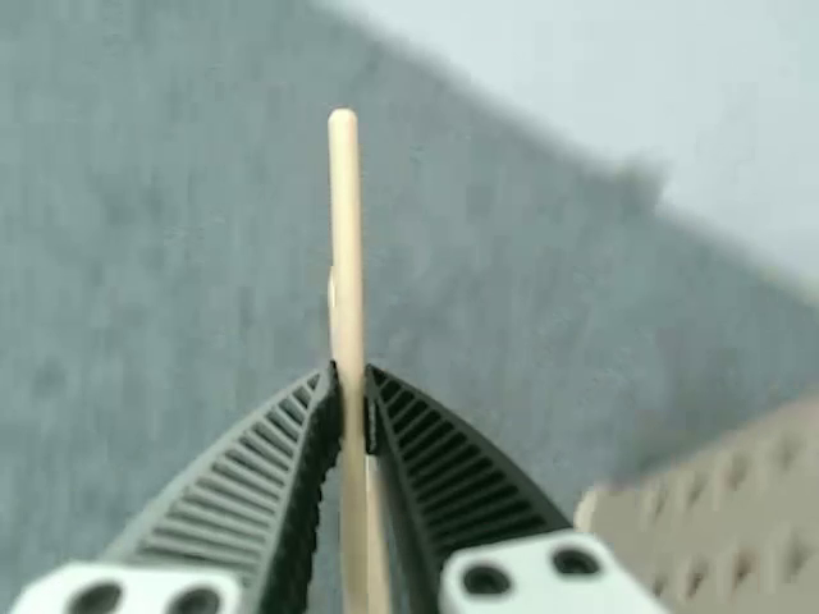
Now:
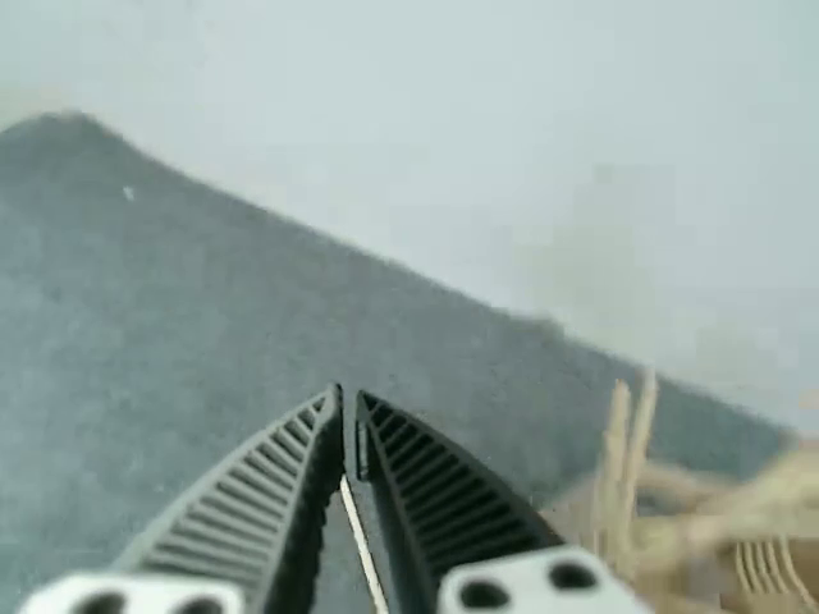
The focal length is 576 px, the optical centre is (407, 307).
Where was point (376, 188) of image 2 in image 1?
out of view
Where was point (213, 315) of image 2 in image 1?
[124, 67]
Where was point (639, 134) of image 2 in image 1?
out of view
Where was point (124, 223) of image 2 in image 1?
out of view
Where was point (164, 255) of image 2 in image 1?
out of view
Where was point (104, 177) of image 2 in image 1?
out of view
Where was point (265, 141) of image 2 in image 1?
out of view
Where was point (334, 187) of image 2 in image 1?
out of view
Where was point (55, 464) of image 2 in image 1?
out of view
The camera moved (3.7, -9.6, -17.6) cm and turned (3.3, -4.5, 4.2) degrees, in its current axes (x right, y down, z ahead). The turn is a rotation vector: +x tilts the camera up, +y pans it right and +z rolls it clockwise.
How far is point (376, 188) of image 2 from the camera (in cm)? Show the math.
In image 1: out of view, so can't triangulate
Estimated depth ≈ 49.4 cm
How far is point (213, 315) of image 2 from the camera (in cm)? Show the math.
In image 1: (124, 67)
Lens distortion: small
Without the rotation = (124, 67) rotated by (-3.3, 4.5, -4.2) degrees = (169, 131)
Shift in y = 131 - 315 = -184 px
Pixels from centre = 131 - 307 = -176 px
Depth = (focal length × move down - pixels from centre × move ahead) / shift = (576 × (-9.6) - (-176) × (-17.6)) / (-184) = (-5529.6 - 3097.6) / (-184) = -8627.2 / (-184) = 46.9 cm
